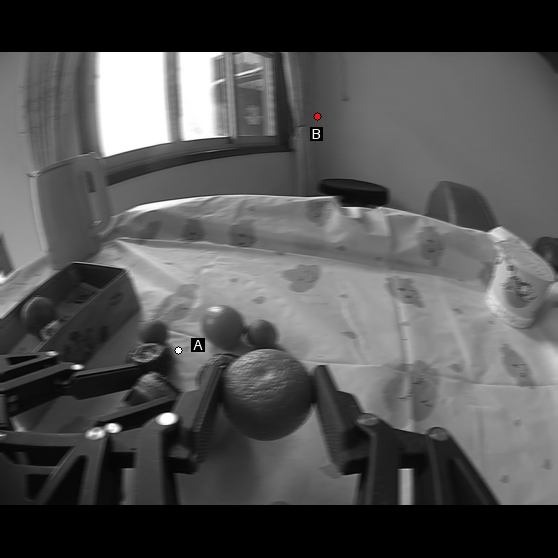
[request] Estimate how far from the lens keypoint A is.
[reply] Somewhere near 196mm.
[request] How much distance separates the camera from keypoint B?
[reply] That's 2099mm.
